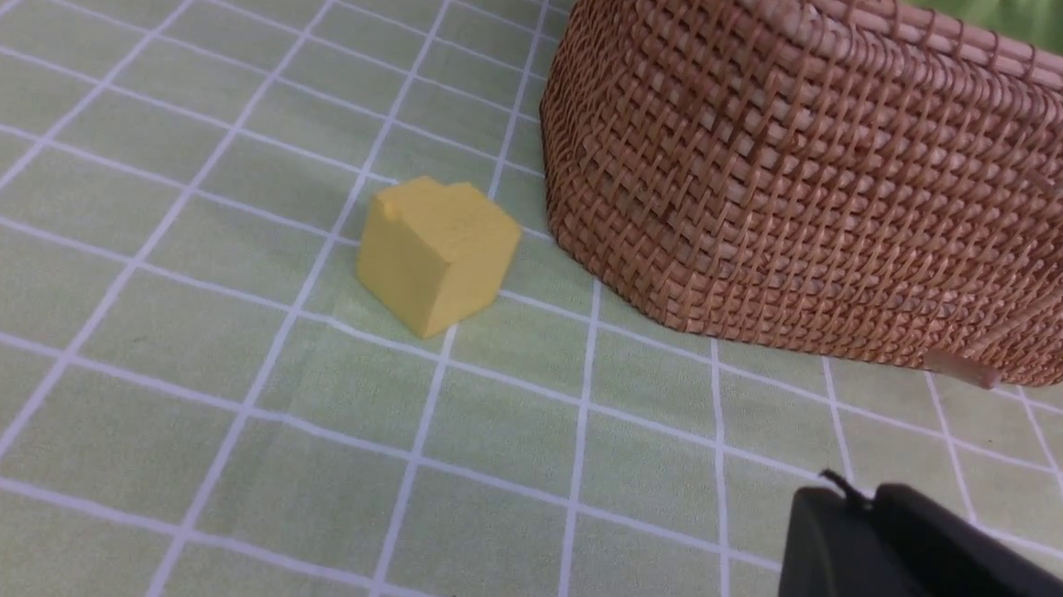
Q: For a 10 centimeters opening, is the yellow cube at (x=437, y=255) narrow enough?
A) No B) Yes
A: B)
Q: Can you measure the yellow cube at (x=437, y=255) to the basket at (x=824, y=179)?
A) 7.3 centimeters B) 4.3 centimeters C) 2.5 centimeters D) 12.4 centimeters
A: D)
